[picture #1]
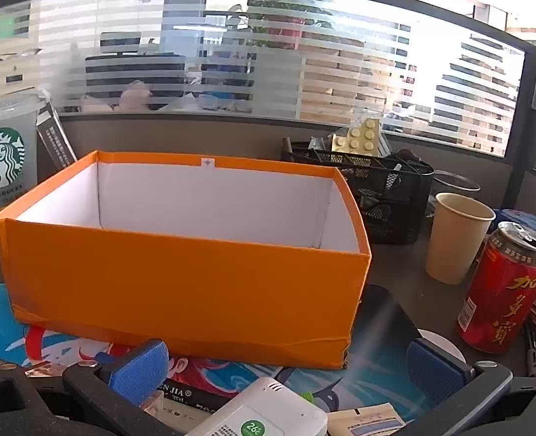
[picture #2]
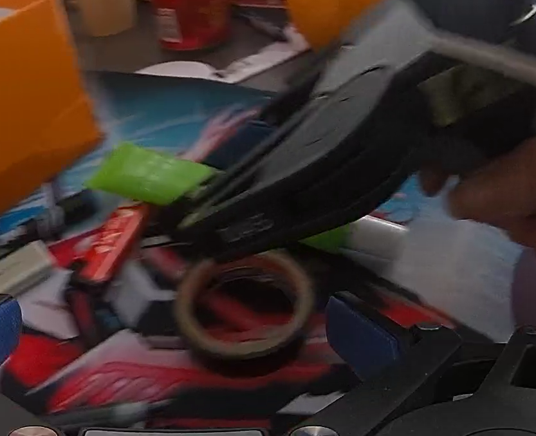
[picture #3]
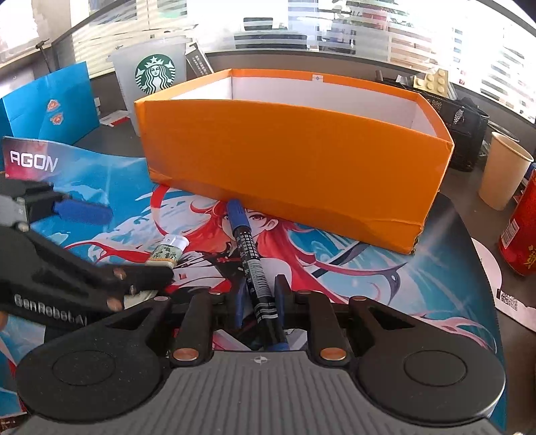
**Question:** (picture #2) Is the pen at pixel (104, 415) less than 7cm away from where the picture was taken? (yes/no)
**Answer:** No.

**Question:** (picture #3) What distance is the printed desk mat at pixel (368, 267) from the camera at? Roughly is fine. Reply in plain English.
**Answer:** From where the picture was taken, the printed desk mat at pixel (368, 267) is about 18cm away.

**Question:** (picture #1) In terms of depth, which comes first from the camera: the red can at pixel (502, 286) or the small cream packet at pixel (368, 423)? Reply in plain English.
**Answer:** The nearer to the camera, of the red can at pixel (502, 286) and the small cream packet at pixel (368, 423), is the small cream packet.

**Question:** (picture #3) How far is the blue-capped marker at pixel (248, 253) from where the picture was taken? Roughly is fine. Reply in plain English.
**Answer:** From the lens, the blue-capped marker at pixel (248, 253) is about 18cm away.

